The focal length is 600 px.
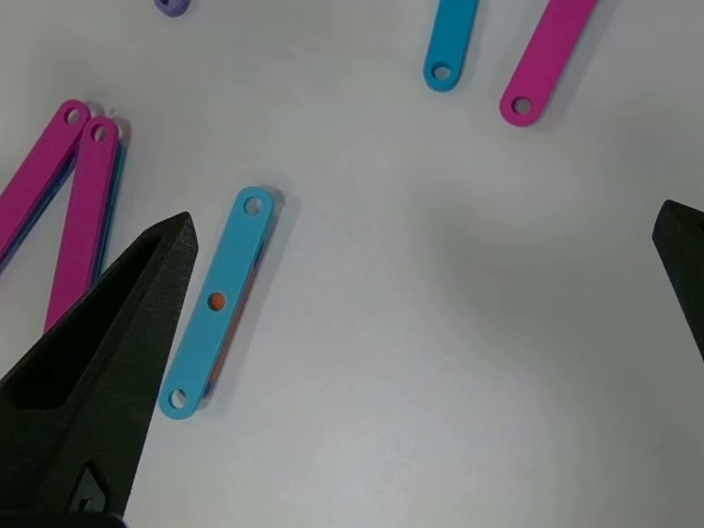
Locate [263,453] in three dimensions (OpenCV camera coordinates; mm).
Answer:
(-42, 92, 294)

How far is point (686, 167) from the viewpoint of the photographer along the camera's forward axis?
10.48 inches

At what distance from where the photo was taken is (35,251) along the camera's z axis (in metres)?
0.34

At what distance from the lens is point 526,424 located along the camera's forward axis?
0.881 feet

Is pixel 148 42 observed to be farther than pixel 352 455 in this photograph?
Yes

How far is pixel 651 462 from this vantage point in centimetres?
25.5

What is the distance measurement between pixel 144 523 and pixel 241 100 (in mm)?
220

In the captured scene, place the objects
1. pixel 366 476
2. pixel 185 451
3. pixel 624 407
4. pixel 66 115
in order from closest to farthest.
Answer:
1. pixel 624 407
2. pixel 366 476
3. pixel 185 451
4. pixel 66 115

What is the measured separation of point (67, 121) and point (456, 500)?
27.9cm

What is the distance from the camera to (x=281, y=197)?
12.14 inches

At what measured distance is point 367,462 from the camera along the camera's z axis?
282 mm

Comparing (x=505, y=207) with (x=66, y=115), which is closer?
(x=505, y=207)

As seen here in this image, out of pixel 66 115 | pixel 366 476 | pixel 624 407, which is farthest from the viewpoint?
pixel 66 115

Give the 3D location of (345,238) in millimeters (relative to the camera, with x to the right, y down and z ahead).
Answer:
(-3, -13, 298)

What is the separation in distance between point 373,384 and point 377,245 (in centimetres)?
6.7

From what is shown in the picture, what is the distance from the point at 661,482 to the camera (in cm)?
25.3

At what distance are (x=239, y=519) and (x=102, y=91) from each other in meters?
0.24

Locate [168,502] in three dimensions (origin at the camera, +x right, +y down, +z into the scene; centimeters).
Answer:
(-9.0, 11.8, 30.1)

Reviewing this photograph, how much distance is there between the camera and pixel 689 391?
0.26 meters

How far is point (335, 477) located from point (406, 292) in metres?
0.09

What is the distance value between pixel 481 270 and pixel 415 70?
0.11 metres

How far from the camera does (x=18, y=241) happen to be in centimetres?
33.7

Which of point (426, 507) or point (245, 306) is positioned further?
point (245, 306)
